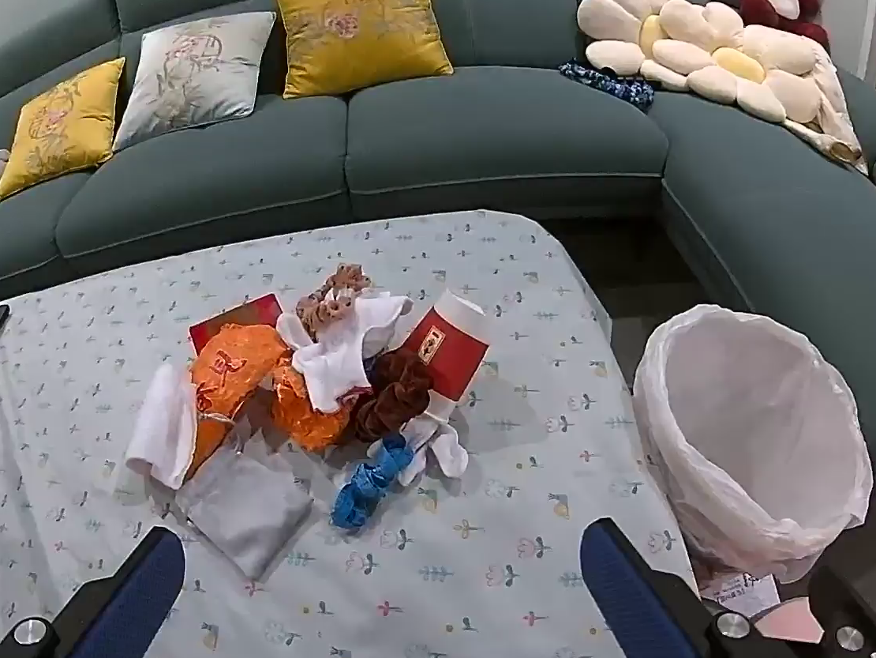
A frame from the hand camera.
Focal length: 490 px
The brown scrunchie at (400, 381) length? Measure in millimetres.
67 millimetres
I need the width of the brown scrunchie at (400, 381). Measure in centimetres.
3.8 centimetres
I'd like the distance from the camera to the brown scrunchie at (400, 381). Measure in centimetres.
34.4 centimetres
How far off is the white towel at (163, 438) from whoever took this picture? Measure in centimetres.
36.1 centimetres
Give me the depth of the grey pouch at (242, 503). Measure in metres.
0.349 metres
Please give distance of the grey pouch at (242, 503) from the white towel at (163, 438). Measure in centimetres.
8.4 centimetres
